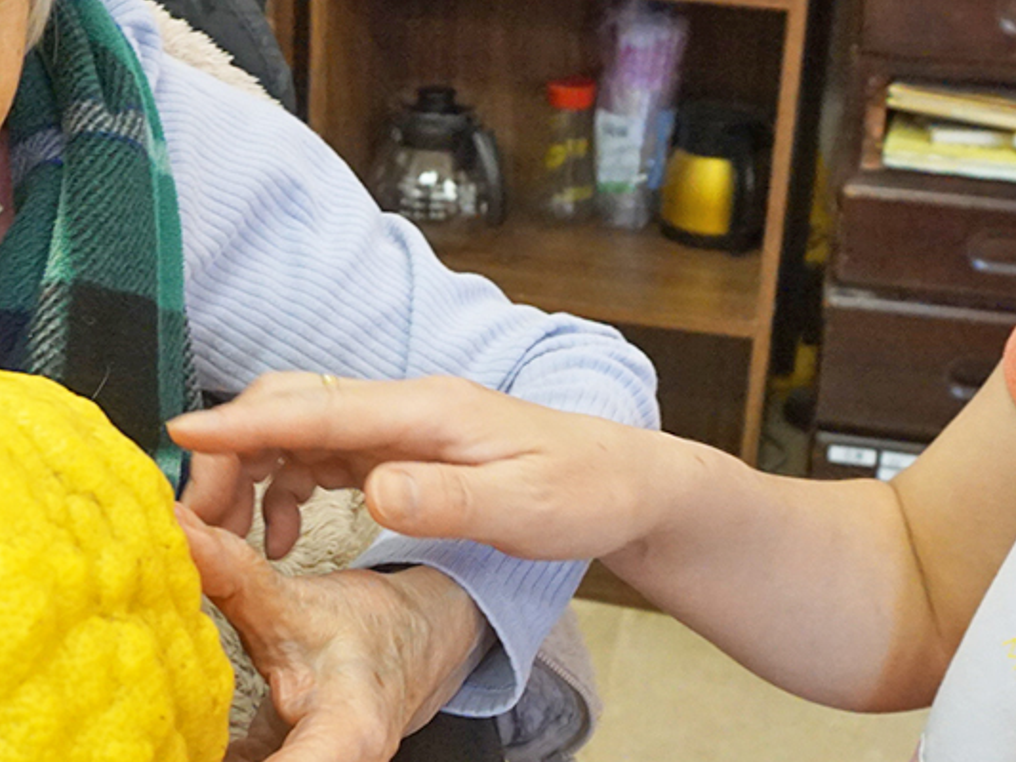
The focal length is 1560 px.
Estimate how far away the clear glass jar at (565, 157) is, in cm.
282.6
